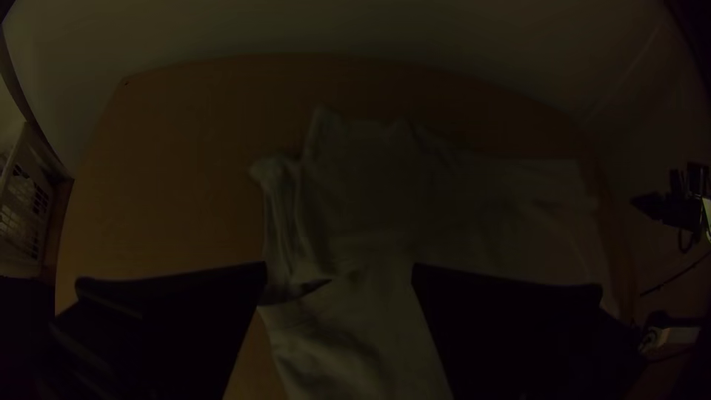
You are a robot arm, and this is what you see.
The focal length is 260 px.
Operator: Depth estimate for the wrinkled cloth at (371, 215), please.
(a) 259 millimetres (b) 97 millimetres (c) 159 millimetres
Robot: a
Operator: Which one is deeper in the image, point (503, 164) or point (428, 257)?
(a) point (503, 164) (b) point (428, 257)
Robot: a
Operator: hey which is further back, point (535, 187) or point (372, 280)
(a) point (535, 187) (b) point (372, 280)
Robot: a
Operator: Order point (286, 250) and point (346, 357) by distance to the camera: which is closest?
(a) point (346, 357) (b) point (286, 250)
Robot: a
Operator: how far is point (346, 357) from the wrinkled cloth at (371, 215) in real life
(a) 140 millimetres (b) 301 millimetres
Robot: a
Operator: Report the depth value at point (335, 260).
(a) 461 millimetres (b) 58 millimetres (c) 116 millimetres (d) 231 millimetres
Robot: d
